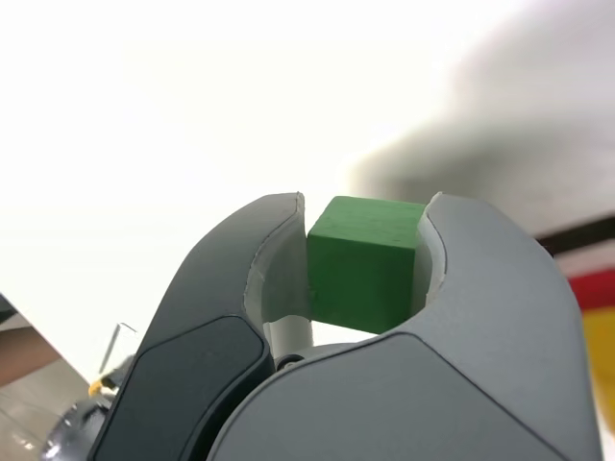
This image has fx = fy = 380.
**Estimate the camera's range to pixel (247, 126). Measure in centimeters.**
23.5 centimetres

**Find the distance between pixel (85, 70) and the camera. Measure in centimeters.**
24.9 centimetres

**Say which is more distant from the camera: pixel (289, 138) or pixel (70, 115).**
pixel (70, 115)

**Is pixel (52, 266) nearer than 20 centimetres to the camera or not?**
no

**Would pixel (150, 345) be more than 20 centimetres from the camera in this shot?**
no

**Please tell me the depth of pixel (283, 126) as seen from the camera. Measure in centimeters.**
22.8 centimetres

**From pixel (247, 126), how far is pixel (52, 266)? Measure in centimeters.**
26.7 centimetres

